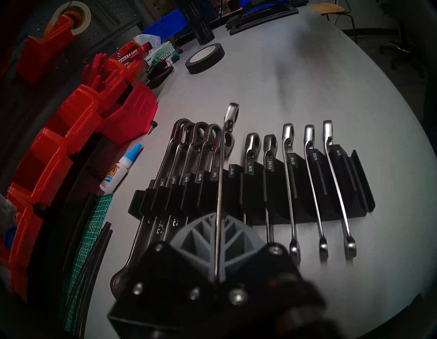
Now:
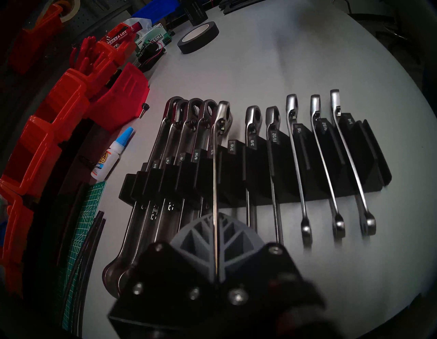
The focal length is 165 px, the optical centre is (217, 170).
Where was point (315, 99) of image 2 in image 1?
[309, 129]
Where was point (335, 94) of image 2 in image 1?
[327, 125]
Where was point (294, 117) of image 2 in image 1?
[290, 145]
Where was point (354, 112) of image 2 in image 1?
[344, 142]
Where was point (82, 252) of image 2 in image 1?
[88, 260]
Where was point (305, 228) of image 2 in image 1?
[293, 249]
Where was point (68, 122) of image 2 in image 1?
[80, 137]
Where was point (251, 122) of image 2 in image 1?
[250, 148]
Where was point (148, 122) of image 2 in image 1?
[156, 140]
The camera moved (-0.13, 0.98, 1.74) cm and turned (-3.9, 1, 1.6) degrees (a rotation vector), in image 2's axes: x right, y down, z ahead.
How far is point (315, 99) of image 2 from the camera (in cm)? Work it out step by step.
Match in image 1: (309, 129)
Lens distortion: too large to triangulate
Depth by eye ≈ 13.7 cm
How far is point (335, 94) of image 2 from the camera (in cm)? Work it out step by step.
Match in image 1: (327, 125)
Lens distortion: too large to triangulate
Depth by eye ≈ 12.9 cm
